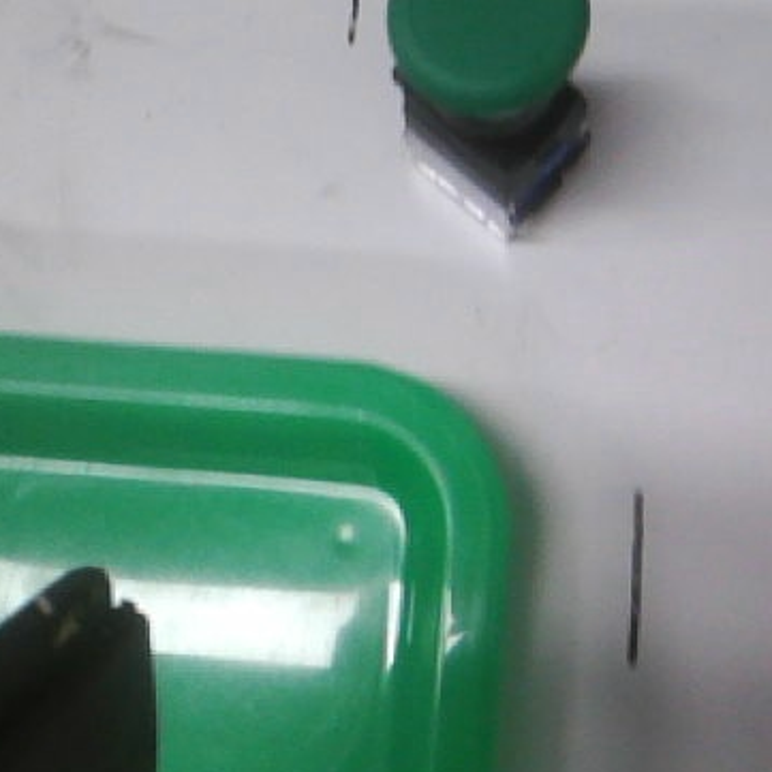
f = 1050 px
For alignment with the green tray at (300, 514), the direction of travel is left.
From where the picture was taken, the green tray at (300, 514) is about 25.2 cm away.
